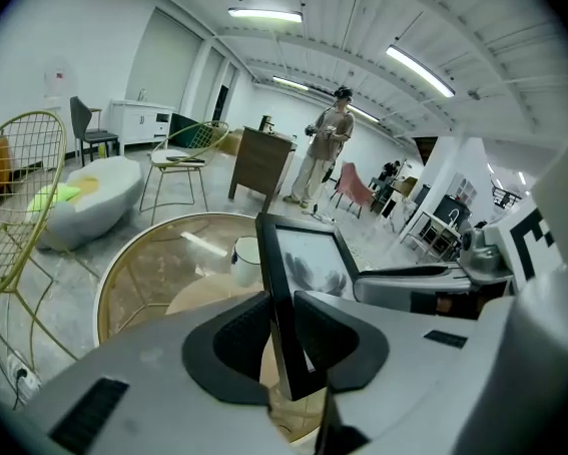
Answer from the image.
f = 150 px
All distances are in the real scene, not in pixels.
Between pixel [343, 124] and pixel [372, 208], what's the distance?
I get 311.3 centimetres.
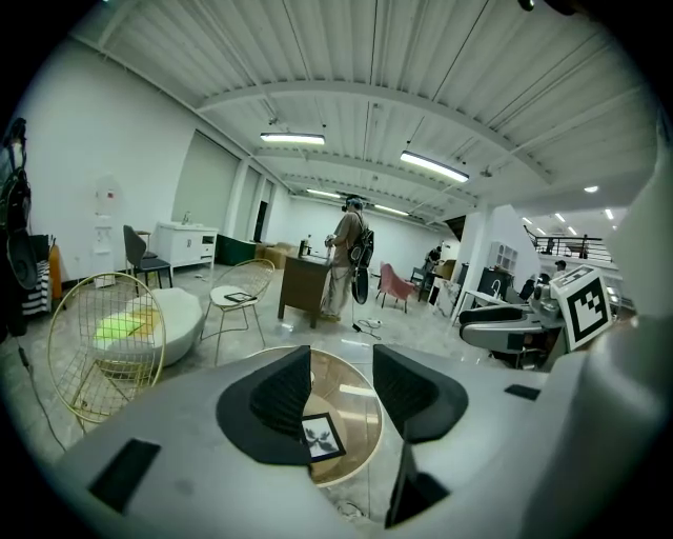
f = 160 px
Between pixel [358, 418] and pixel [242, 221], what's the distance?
I get 480.9 centimetres.
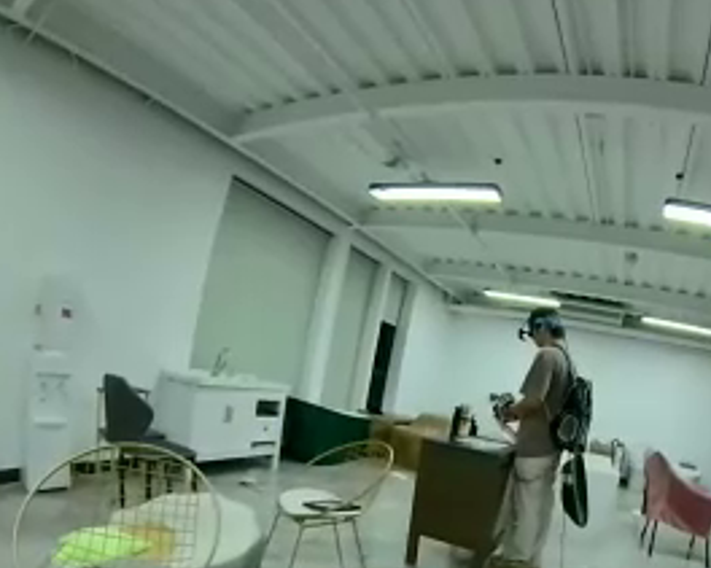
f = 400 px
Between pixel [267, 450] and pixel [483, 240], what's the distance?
I get 312.3 centimetres.
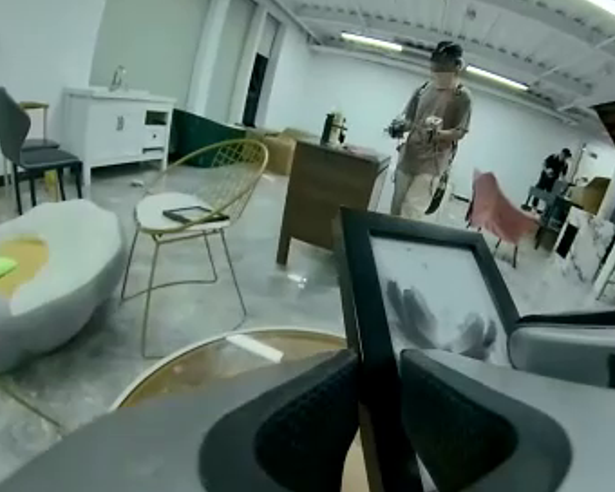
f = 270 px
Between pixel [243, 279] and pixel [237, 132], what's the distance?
I get 272.7 centimetres.
